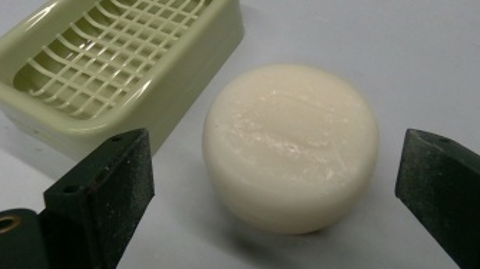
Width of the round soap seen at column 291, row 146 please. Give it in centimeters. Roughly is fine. Roughly 6 centimeters
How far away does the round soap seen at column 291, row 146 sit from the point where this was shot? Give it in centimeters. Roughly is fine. Roughly 11 centimeters
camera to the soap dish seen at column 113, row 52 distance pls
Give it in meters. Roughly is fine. Roughly 0.16 meters
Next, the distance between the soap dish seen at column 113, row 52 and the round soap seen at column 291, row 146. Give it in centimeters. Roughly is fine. Roughly 11 centimeters
